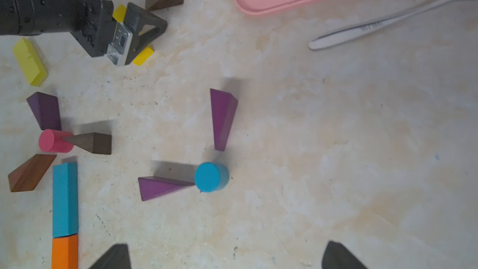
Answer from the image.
Measured left/right from the fingertips, the blue cylinder seen at column 210, row 177 sits 19 mm to the left.
To be level with the blue cylinder seen at column 210, row 177, the gripper must still advance 123 mm.
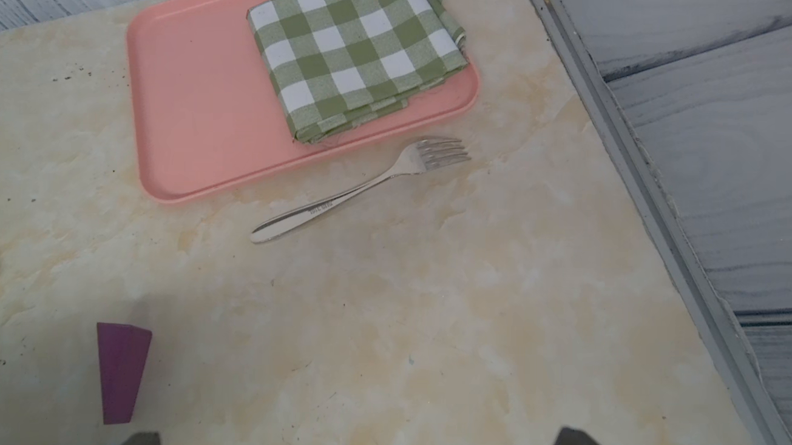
Measured left/right from the fingertips, the fork seen at column 431, row 153 sits 56 mm to the right.
To be level with the fork seen at column 431, row 153, the gripper must still advance 260 mm.
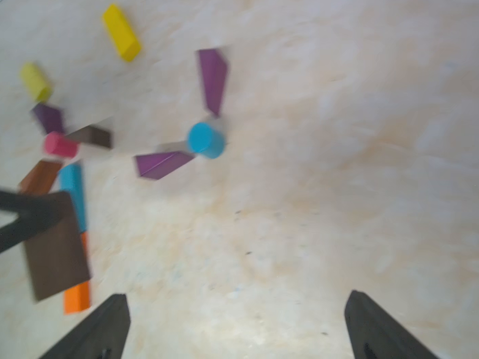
Measured left/right from the fingertips, the blue cylinder seen at column 206, row 141 sits 33 mm to the left.
To be level with the blue cylinder seen at column 206, row 141, the gripper must still advance 139 mm.
